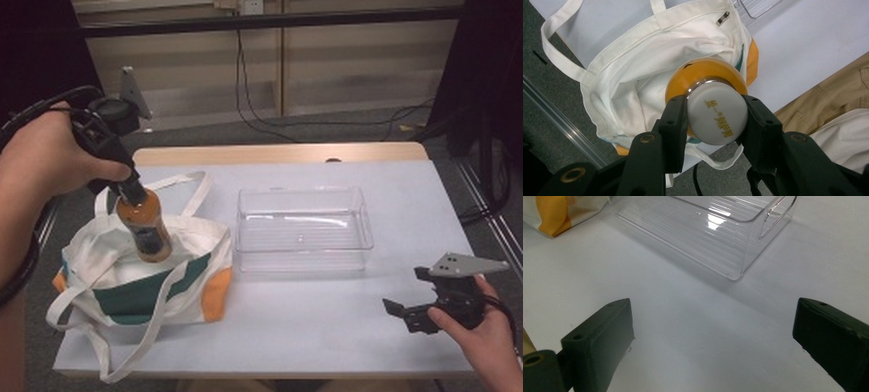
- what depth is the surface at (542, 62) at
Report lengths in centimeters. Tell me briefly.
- It's 104.8 cm away.
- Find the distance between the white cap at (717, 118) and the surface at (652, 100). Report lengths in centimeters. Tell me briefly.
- Estimated: 31.1 cm.
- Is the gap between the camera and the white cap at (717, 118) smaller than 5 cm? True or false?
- False
